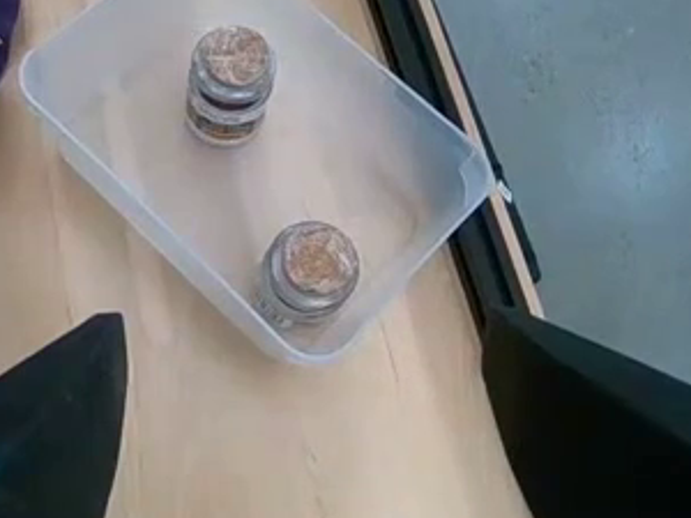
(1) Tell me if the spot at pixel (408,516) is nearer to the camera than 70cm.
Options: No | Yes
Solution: Yes
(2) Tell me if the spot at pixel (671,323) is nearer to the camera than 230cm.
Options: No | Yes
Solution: Yes
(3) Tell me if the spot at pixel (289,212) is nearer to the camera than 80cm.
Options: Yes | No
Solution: Yes
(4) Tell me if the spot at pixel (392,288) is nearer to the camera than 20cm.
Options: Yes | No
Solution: No
